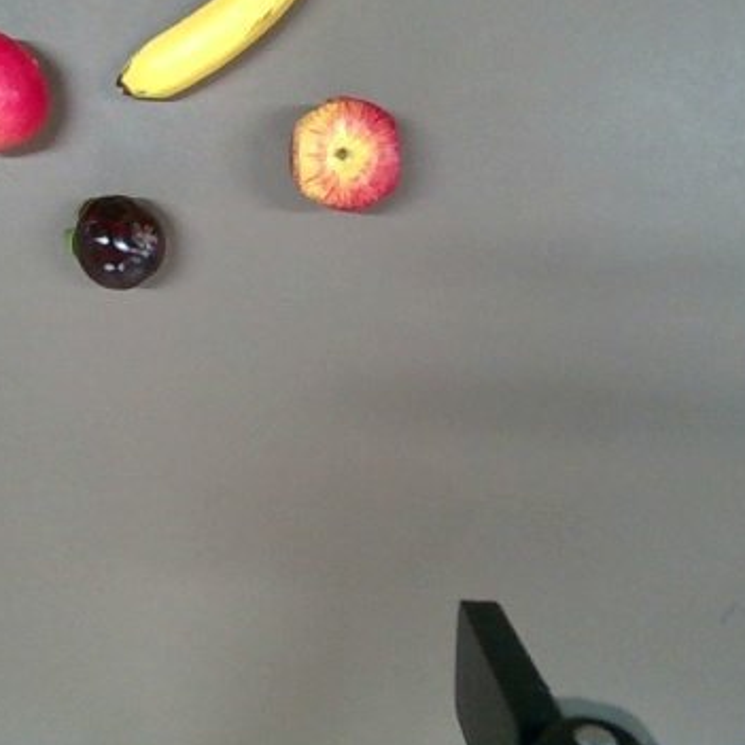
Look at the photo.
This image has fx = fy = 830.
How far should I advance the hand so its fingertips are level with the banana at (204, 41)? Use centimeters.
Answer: 36.3 centimeters.
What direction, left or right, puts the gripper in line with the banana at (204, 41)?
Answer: Left.
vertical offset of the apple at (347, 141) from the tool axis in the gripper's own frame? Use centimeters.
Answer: Up 14.7 centimeters.
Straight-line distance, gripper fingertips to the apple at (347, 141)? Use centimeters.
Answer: 37.6 centimeters.
